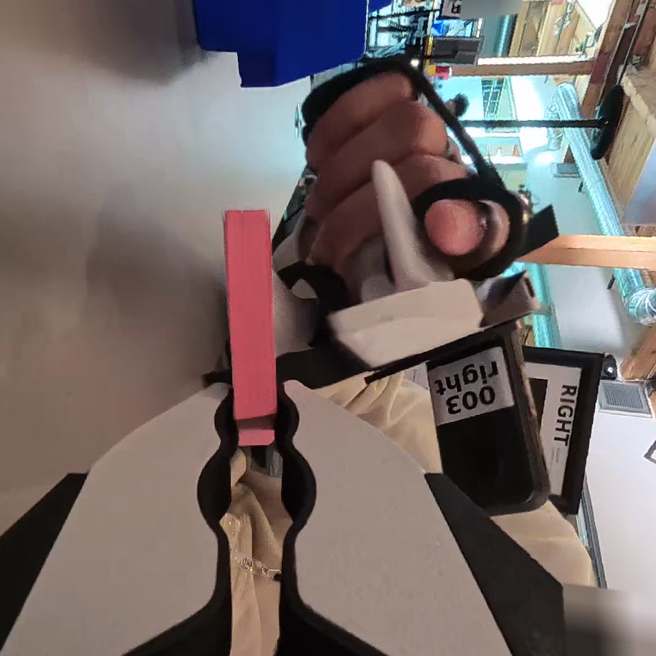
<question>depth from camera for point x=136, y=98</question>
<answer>10.9 in</answer>
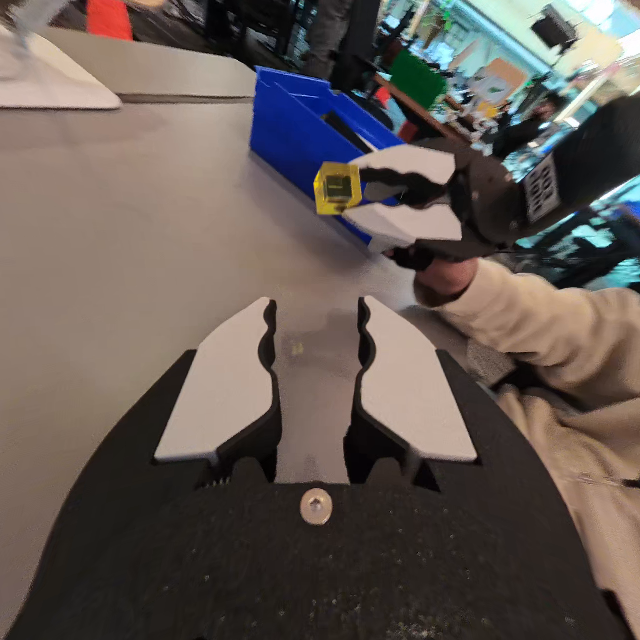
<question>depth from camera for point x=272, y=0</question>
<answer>85.7 in</answer>
